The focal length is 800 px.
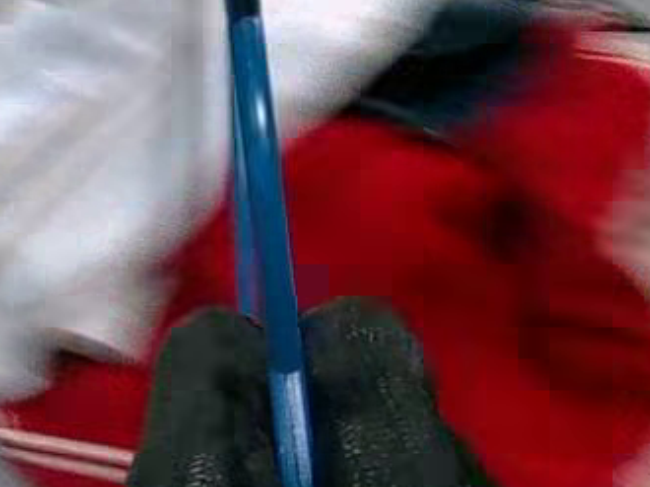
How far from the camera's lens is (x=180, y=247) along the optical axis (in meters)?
0.275

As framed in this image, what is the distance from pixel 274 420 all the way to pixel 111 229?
205 mm

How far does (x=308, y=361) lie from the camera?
0.081 metres

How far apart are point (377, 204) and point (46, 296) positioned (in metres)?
0.116

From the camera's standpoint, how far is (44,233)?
10.21 inches

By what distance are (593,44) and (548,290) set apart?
0.129m

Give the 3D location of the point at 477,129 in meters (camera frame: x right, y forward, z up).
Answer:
(0.053, 0.291, 0.040)

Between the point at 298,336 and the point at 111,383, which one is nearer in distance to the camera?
the point at 298,336

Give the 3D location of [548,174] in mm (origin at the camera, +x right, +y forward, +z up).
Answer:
(75, 282, 23)

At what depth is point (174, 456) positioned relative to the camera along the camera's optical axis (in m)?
0.065

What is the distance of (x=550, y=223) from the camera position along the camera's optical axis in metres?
0.259

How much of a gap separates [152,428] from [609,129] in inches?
11.16

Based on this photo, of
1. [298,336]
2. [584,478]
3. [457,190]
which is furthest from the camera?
[457,190]

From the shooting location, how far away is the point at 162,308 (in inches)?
10.71

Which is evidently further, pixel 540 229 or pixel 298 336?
pixel 540 229

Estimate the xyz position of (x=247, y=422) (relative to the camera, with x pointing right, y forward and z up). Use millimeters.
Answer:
(-7, 70, -16)

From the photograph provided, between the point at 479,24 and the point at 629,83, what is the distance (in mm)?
74

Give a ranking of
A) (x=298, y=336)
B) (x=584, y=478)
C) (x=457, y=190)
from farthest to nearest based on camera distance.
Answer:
(x=457, y=190) > (x=584, y=478) > (x=298, y=336)

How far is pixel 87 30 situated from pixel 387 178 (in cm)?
11.8

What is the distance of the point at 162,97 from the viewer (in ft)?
0.912

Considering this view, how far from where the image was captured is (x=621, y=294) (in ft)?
0.826

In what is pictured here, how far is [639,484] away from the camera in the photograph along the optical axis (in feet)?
0.741
